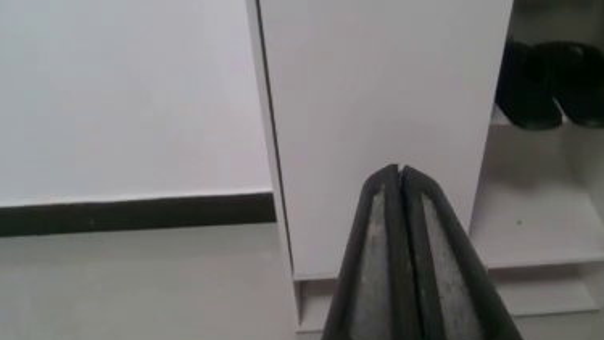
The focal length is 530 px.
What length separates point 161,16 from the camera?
90.7 centimetres

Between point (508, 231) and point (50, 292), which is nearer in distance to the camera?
point (508, 231)

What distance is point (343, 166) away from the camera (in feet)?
2.324

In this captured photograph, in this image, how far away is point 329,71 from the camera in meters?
0.622

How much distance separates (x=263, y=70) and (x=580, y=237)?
2.109ft

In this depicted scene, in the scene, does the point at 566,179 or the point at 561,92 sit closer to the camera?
the point at 561,92

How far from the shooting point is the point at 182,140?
105.3cm

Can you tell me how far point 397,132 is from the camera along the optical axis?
678mm

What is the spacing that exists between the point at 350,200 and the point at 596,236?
18.90 inches

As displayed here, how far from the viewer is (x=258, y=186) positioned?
1.120 metres

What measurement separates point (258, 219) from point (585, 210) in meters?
0.661

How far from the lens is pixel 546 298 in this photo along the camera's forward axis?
0.956 m

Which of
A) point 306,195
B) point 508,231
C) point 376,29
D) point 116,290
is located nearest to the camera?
point 376,29

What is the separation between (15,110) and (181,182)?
31.6cm

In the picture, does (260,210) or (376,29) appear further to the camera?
(260,210)

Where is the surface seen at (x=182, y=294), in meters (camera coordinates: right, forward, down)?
(-0.232, 1.043, 0.244)

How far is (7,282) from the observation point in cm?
109.9

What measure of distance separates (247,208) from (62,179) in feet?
1.214

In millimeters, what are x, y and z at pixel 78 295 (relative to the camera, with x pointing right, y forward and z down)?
(-435, 1061, 248)

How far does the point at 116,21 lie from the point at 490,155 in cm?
72.2

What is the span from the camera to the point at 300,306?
94.2cm

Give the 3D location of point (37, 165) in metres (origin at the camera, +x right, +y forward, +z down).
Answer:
(-0.514, 1.088, -0.007)

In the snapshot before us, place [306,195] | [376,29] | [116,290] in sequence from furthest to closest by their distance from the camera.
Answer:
1. [116,290]
2. [306,195]
3. [376,29]
